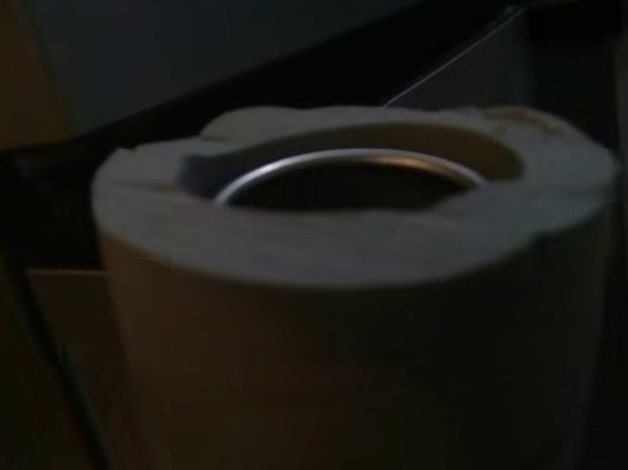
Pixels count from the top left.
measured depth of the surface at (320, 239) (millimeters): 81
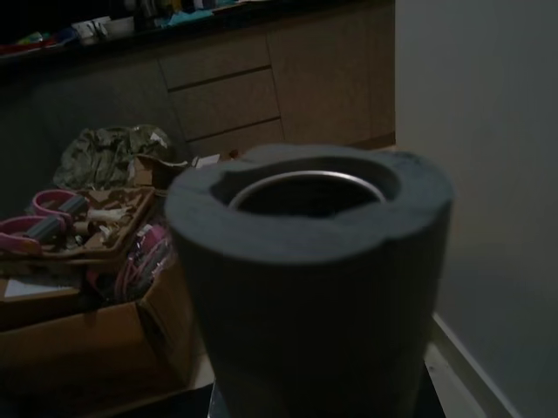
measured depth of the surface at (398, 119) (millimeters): 740
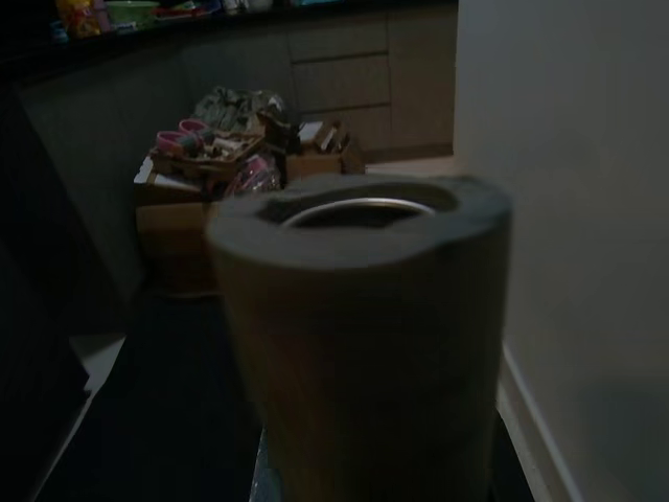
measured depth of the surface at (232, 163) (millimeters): 1259
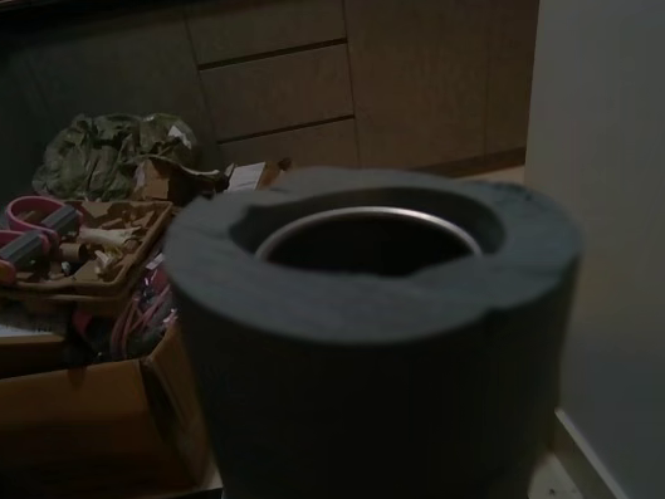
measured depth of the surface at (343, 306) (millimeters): 56
